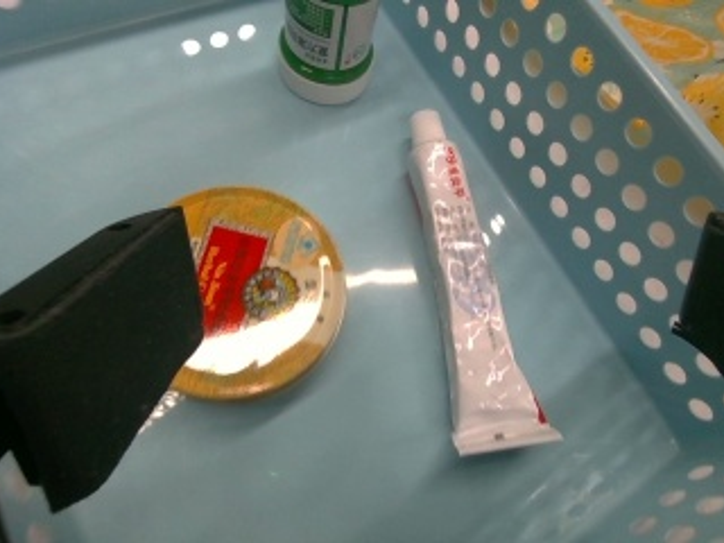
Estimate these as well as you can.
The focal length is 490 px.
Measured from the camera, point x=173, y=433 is 165 millimetres away.
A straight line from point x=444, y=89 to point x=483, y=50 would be 33 millimetres long.
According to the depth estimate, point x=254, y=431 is 168 millimetres from the camera.
